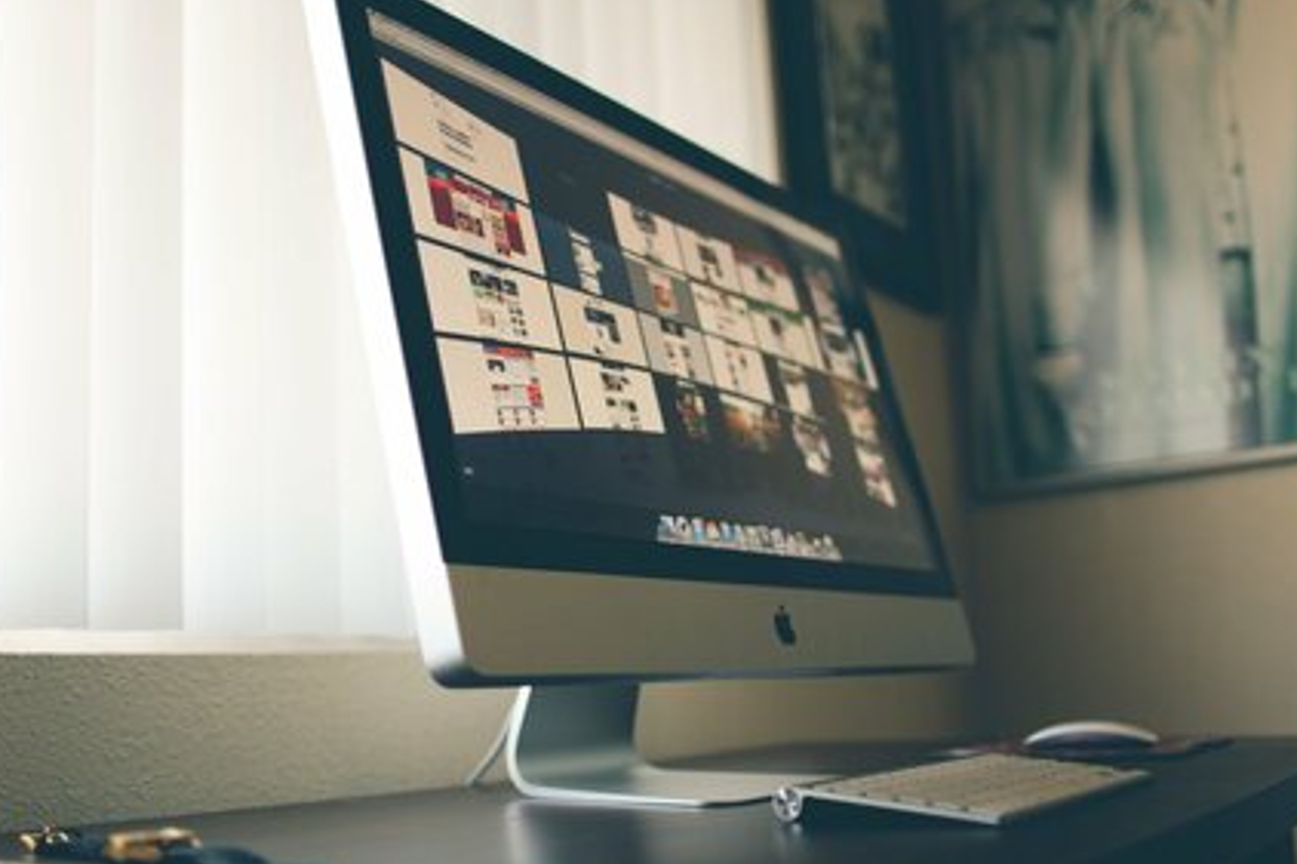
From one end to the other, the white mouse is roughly 108mm.
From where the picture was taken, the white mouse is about 1390mm away.
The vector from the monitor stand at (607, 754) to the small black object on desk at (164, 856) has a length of 484mm.
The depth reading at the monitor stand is 1282mm.
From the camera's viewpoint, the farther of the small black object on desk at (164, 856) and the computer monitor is the computer monitor.
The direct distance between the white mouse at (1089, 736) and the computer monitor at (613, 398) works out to 511mm.
